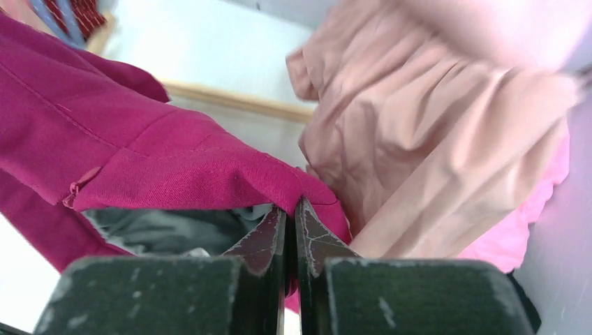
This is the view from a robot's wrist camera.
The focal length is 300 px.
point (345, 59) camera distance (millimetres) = 246
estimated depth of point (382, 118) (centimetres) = 17.1
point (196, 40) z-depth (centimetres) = 62.6
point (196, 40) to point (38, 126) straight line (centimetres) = 54.5
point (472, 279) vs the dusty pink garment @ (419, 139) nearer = point (472, 279)
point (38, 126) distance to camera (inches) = 5.7
